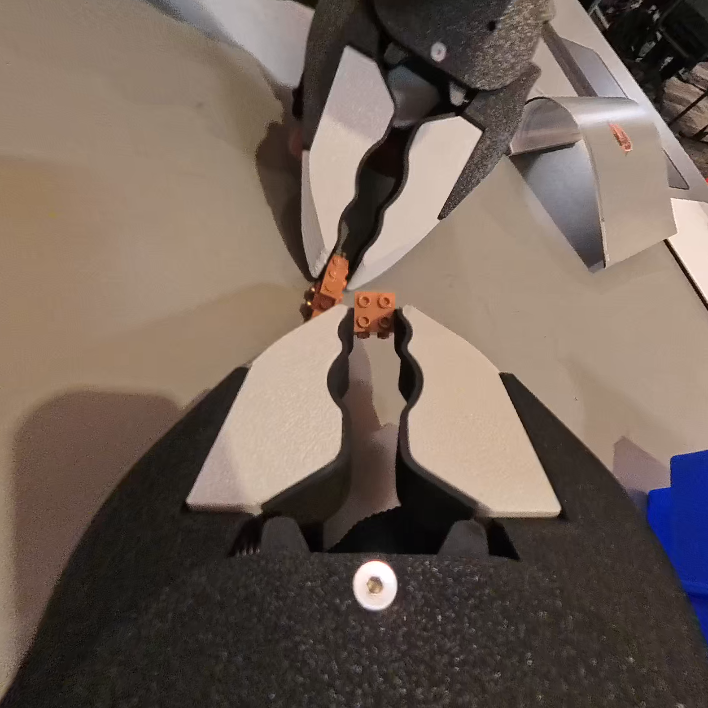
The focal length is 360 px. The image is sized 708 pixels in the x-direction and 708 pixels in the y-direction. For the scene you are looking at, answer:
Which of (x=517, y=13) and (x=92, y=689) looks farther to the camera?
(x=517, y=13)

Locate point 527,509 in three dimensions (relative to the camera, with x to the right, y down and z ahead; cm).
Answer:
(3.1, 2.7, 6.4)

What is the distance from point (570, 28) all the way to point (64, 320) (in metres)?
0.707

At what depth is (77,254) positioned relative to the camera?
0.497 ft

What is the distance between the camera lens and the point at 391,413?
172 mm

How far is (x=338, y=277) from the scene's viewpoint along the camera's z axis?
0.172 meters

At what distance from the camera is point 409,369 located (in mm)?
100

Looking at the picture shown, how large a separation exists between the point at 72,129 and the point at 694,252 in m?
0.503

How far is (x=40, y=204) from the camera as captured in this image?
0.153 meters

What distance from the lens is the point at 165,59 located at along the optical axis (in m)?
0.204

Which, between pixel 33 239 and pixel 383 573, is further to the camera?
pixel 33 239

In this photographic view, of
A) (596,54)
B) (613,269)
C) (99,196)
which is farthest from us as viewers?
(596,54)

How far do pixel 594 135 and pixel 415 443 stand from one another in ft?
0.973

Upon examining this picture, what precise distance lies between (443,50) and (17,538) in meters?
0.220

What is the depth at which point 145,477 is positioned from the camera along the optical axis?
7.1cm

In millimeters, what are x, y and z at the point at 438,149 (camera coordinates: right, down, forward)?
(38, -90, 152)

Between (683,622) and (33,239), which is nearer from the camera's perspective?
(683,622)

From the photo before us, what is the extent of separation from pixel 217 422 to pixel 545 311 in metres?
0.226

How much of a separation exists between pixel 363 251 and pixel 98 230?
11.3cm

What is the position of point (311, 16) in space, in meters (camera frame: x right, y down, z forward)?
(-0.032, -0.262, 0.268)

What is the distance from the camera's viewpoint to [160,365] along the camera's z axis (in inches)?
5.78

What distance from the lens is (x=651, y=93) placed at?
3.110 m

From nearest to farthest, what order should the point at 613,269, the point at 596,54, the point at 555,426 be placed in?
the point at 555,426, the point at 613,269, the point at 596,54
